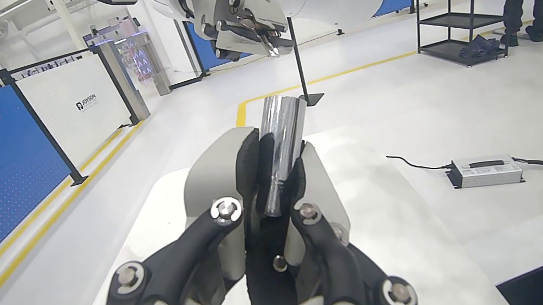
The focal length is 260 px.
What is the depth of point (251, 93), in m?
3.417
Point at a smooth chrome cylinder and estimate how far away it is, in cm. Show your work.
Location: (283, 113)
Edge pixels: (272, 216), (285, 96)
Apparent span = √((285 − 272)² + (216 − 96)²) = 121 px
Physical span ≈ 5.0 cm
Distance = focal length × physical span ÷ apparent span = 260 × 5.0 ÷ 121 = 10.7 cm
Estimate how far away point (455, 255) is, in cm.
33.2
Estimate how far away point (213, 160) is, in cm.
9.5
